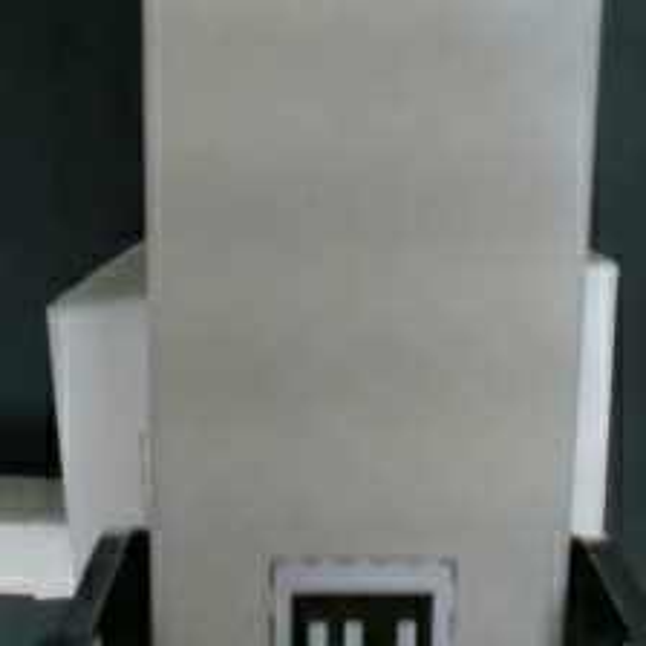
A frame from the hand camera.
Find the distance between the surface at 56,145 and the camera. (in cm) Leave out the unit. 22.0
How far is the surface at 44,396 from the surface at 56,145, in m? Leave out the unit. 0.072
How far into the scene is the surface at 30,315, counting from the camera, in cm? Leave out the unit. 22.9
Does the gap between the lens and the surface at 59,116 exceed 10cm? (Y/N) Y
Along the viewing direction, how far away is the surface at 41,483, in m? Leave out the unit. 0.239
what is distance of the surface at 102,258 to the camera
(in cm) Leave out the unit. 22.7
